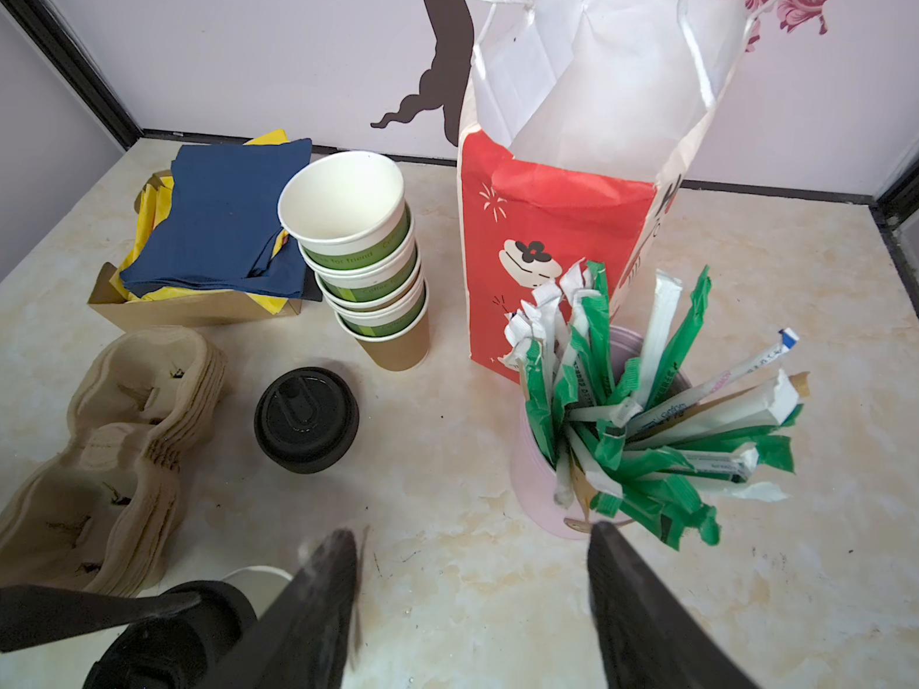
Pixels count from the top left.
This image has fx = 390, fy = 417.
1. Is a gripper opening of 0.16 metres wide enough to fit around the black lid at (308,405)?
yes
2. Looking from the top cup at (343,212) in the image, is the black lid at (308,405) up or down?
down
